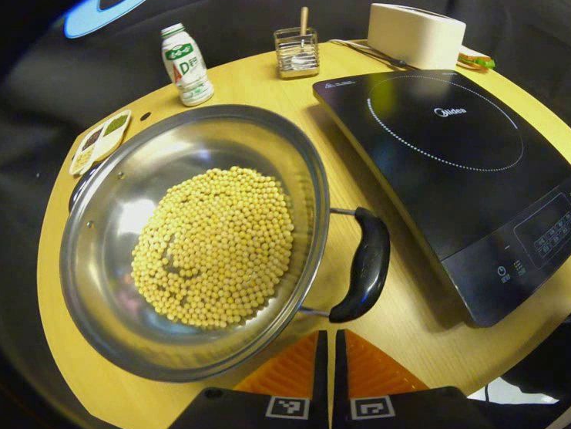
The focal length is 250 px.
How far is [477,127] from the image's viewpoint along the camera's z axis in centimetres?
19.6

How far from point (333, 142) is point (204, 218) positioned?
0.181 m

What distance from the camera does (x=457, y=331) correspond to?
146 millimetres

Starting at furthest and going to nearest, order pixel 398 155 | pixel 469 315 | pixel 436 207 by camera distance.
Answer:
pixel 398 155 > pixel 436 207 > pixel 469 315

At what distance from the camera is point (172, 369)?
4.79 inches

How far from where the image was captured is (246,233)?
224mm

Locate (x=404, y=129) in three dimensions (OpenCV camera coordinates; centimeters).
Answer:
(11.3, -9.8, 21.0)

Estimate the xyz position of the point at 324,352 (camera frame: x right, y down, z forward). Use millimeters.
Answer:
(16, 79, 104)

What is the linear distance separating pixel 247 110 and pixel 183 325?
0.770 ft

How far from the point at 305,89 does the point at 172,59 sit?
24.6cm

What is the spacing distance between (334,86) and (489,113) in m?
0.208

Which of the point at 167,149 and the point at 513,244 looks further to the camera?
the point at 167,149

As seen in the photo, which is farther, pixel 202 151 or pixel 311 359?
pixel 202 151

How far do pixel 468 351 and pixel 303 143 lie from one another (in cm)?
24.4

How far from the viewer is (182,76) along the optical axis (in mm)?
340

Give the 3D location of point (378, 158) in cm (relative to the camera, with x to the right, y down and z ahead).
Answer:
(7.9, -5.6, 19.6)

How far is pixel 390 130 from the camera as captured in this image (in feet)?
0.695

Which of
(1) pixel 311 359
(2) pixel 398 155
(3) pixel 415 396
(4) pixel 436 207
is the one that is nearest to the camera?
(3) pixel 415 396

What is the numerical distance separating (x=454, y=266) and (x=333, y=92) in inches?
9.97

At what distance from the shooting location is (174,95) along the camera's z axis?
1.523 feet

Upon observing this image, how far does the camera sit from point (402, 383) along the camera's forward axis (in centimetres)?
6.8

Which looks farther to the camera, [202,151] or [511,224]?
[202,151]

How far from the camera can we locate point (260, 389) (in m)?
0.075
